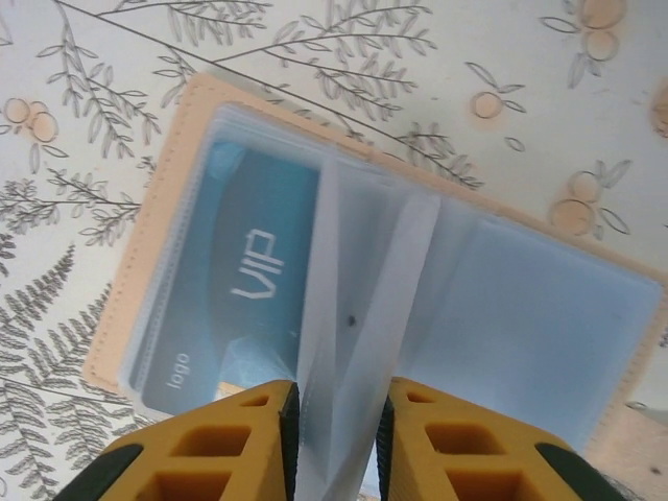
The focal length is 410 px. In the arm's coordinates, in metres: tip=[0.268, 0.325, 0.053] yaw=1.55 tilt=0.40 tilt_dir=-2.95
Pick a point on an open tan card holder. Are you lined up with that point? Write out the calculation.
Open tan card holder: pixel (149, 215)
Going straight down, the gripper lands at: (348, 347)
Gap right in the image: about -0.065 m
Gap up in the image: about 0.043 m
Image right, in the arm's axes = (cos(yaw), sin(yaw)) = (cos(1.55), sin(1.55)) = (0.021, 1.000)
Image up, in the arm's axes = (-sin(yaw), cos(yaw)) = (-1.000, 0.021)
Move = gap right * image right + gap up * image up = -0.065 * (0.021, 1.000) + 0.043 * (-1.000, 0.021) = (-0.044, -0.064) m
Target = tip + move = (0.268, 0.325) + (-0.044, -0.064) = (0.224, 0.261) m
Length of the move = sqrt((-0.044)^2 + (-0.064)^2) = 0.078 m
Lined up (within 0.02 m)? 0.078 >= 0.02, so no
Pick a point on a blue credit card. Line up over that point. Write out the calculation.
Blue credit card: pixel (234, 281)
Going straight down, the gripper lands at: (348, 347)
Gap right in the image: about -0.034 m
Gap up in the image: about 0.022 m
Image right, in the arm's axes = (cos(yaw), sin(yaw)) = (cos(1.55), sin(1.55)) = (0.021, 1.000)
Image up, in the arm's axes = (-sin(yaw), cos(yaw)) = (-1.000, 0.021)
Move = gap right * image right + gap up * image up = -0.034 * (0.021, 1.000) + 0.022 * (-1.000, 0.021) = (-0.023, -0.034) m
Target = tip + move = (0.268, 0.325) + (-0.023, -0.034) = (0.245, 0.291) m
Length of the move = sqrt((-0.023)^2 + (-0.034)^2) = 0.041 m
Lined up already (within 0.02 m)? 0.041 >= 0.02, so no
